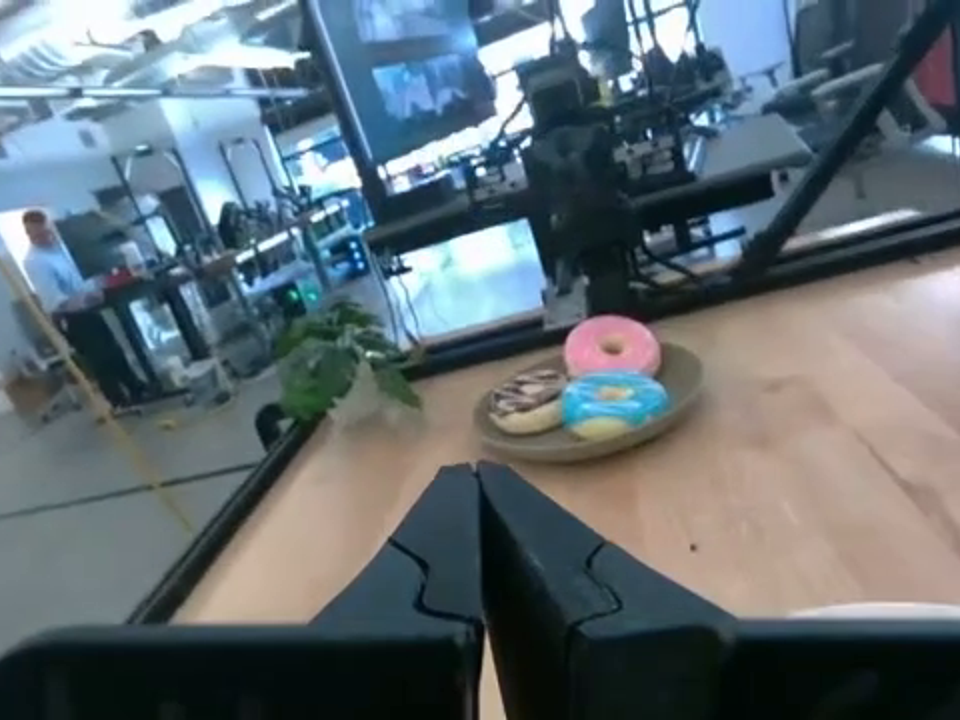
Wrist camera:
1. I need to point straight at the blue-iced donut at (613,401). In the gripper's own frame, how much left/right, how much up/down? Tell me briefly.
The gripper should go 14.8 cm right and 14.1 cm down.
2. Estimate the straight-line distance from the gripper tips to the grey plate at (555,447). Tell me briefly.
approx 39.8 cm
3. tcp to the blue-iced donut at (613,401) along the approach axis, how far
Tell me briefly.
I'd say 36.7 cm.
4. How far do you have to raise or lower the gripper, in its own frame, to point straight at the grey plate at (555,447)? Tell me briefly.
Move the gripper 17.0 cm down.
